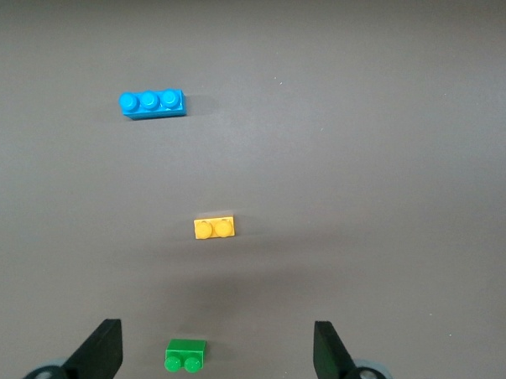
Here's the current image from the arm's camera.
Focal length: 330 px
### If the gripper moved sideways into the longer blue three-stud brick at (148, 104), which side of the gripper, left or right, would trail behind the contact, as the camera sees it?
right

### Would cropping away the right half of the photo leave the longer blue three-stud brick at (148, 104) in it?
yes

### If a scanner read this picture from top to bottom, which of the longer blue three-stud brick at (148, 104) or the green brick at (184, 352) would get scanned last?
the green brick

